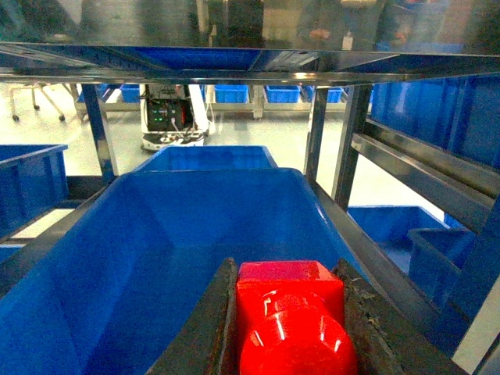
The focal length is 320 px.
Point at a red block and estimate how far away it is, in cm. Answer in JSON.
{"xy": [291, 312], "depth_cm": 7.4}
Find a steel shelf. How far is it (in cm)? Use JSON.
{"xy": [344, 141], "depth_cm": 98.6}
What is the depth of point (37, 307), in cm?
30.2
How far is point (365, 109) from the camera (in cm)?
93.3
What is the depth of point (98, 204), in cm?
45.9
